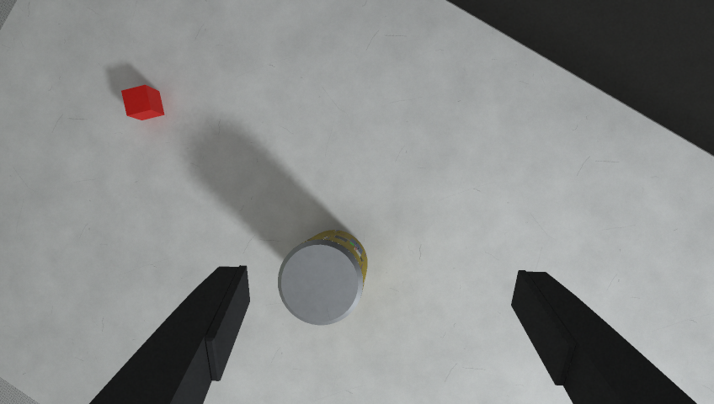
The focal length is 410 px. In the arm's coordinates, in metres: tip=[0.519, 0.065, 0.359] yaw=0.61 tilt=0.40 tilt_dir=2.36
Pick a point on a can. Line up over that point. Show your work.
Can: at (323, 278)
Where the gripper would land: (382, 221)
Error right in the image ≈ -0.049 m
Error up in the image ≈ -0.042 m
Image right, in the arm's axes = (cos(yaw), sin(yaw)) = (cos(0.61), sin(0.61)) = (0.820, 0.573)
Image up, in the arm's axes = (-sin(yaw), cos(yaw)) = (-0.573, 0.820)
Move = error right · image right + error up · image up = -0.049 · (0.820, 0.573) + (-0.042) · (-0.573, 0.820) = (-0.016, -0.063) m
Target = tip + move = (0.519, 0.065) + (-0.016, -0.063) = (0.503, 0.002) m
Length of the move = √((-0.016)² + (-0.063)²) = 0.065 m
Lined up already (within 0.02 m)? 0.065 ≥ 0.02, so no
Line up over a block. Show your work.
Block: at (142, 103)
Where the gripper would land: (382, 221)
Error right in the image ≈ -0.260 m
Error up in the image ≈ 0.124 m
Image right, in the arm's axes = (cos(yaw), sin(yaw)) = (cos(0.61), sin(0.61)) = (0.820, 0.573)
Image up, in the arm's axes = (-sin(yaw), cos(yaw)) = (-0.573, 0.820)
Move = error right · image right + error up · image up = -0.260 · (0.820, 0.573) + 0.124 · (-0.573, 0.820) = (-0.284, -0.047) m
Target = tip + move = (0.519, 0.065) + (-0.284, -0.047) = (0.235, 0.018) m
Length of the move = √((-0.284)² + (-0.047)²) = 0.288 m
Lined up already (within 0.02 m)? 0.288 ≥ 0.02, so no
